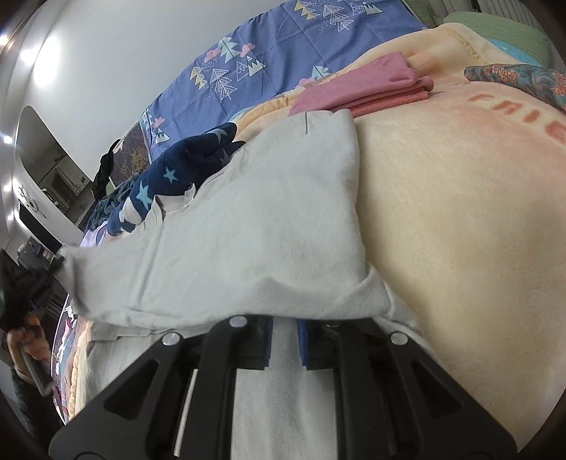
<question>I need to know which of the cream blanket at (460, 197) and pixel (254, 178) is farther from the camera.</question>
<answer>Pixel (254, 178) is further.</answer>
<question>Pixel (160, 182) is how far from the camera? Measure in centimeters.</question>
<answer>I'd say 30.7 cm.</answer>
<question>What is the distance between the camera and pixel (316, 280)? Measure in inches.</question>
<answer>It's roughly 3.7 in from the lens.</answer>
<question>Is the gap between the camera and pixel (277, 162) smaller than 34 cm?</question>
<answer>Yes.</answer>
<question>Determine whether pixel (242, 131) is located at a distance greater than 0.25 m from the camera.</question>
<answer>Yes.</answer>
